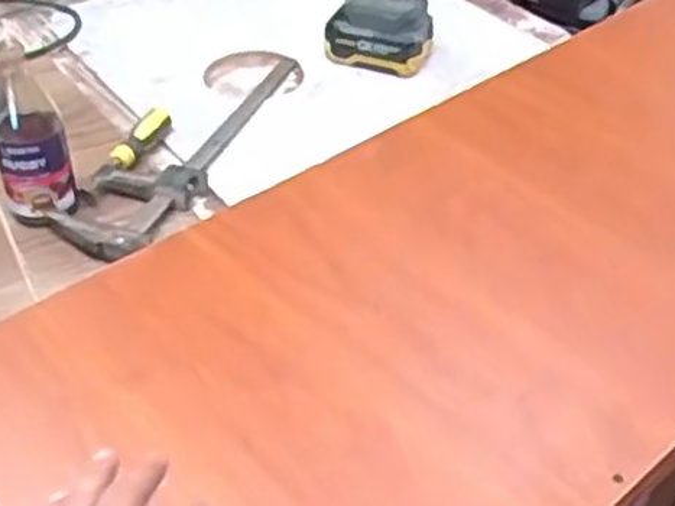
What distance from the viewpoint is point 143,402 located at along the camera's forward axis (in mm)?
655

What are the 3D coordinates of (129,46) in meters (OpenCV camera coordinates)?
(-0.252, -0.250, 1.115)

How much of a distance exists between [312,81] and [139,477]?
0.680 metres

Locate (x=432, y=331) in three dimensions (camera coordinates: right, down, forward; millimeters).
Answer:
(75, 62, 716)

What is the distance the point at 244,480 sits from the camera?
608mm

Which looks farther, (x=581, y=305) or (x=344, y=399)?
(x=581, y=305)

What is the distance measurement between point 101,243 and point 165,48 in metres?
0.397

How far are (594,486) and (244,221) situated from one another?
38.1 centimetres

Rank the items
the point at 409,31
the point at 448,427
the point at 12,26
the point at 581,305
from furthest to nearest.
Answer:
the point at 12,26 → the point at 409,31 → the point at 581,305 → the point at 448,427

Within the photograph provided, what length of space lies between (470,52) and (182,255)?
1.616 feet

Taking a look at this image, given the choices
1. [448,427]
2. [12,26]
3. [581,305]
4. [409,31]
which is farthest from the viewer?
[12,26]

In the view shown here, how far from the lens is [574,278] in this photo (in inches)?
30.37

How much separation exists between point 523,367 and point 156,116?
0.476 m

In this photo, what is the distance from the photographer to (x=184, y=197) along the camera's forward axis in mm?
860

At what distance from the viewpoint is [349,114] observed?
0.994 meters

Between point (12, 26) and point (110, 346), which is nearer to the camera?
point (110, 346)

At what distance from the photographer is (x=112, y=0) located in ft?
3.925

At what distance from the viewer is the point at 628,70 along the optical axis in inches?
39.24

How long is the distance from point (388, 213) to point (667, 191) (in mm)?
266

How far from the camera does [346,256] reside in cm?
79.1

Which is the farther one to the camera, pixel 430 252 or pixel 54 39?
pixel 54 39

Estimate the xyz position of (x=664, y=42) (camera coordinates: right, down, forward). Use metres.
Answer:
(0.366, -0.236, 1.024)

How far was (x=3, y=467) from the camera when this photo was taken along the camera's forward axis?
0.611 meters
